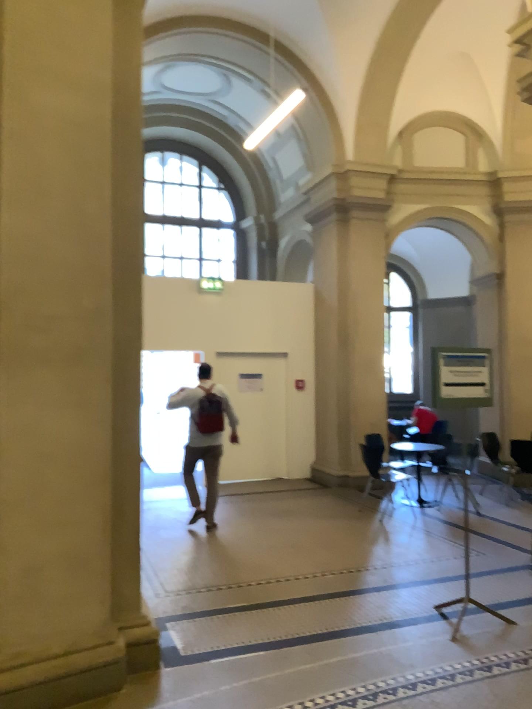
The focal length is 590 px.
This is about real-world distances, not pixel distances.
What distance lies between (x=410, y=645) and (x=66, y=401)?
244 centimetres

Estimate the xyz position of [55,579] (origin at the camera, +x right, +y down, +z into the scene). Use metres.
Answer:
(-1.07, 1.18, 3.03)

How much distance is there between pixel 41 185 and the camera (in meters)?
3.07

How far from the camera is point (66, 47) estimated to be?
3.17 meters

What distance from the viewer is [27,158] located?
9.95ft

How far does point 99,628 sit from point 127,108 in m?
2.91

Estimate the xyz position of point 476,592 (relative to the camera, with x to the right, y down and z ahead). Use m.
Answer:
(1.52, 1.76, 4.26)

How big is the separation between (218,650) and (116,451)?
4.34 ft

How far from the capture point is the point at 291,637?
11.9 ft

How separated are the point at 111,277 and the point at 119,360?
0.48 m

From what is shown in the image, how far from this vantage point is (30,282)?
3020 mm

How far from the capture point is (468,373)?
4102 mm

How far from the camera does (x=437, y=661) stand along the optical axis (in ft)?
10.9

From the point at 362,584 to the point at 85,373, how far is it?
106 inches

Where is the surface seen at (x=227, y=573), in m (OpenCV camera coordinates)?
(-0.30, 1.80, 4.73)

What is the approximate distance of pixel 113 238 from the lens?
11.0ft

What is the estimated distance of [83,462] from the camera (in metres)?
3.15

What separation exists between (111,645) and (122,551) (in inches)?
18.7
